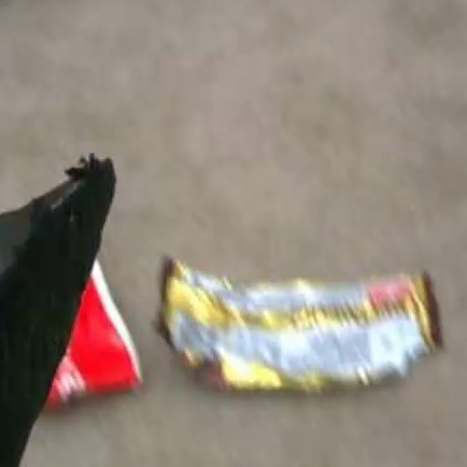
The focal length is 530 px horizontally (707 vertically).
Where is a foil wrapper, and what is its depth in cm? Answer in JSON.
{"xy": [302, 336], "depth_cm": 38.8}
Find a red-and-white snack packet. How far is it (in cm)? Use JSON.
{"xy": [101, 363], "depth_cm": 36.9}
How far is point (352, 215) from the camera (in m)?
0.475
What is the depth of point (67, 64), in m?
0.707
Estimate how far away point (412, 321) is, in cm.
38.8
